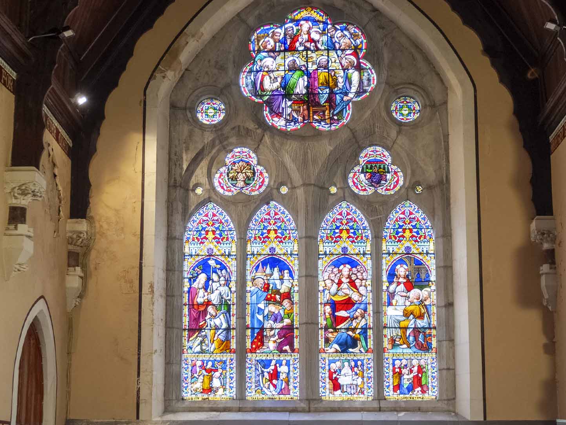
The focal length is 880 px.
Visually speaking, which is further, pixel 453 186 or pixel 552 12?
pixel 453 186

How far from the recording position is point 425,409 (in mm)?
10356

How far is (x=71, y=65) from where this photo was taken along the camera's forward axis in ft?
33.1

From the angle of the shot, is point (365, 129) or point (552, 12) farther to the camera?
point (365, 129)

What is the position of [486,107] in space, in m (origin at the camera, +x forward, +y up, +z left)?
(10.40, 1.22, -2.37)

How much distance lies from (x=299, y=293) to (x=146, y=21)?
3787 mm

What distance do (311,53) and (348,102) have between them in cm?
82

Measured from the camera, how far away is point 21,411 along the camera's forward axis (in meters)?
8.52

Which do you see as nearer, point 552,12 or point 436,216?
point 552,12

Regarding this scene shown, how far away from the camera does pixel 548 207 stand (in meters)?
9.89

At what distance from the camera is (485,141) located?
10.3 m

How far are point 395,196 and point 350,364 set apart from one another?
7.10ft

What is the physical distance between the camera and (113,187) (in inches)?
400

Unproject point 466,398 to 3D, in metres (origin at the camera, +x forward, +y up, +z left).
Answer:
(9.81, -2.05, -2.02)

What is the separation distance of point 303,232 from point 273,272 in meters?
0.62

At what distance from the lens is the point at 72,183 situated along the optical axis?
10060 millimetres

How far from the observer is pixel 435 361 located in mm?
10604

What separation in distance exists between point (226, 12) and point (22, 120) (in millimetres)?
3693

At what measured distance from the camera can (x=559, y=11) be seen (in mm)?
8277

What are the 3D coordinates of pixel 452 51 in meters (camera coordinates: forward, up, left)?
(10.68, 1.93, -2.03)

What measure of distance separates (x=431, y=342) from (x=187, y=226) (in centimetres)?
331
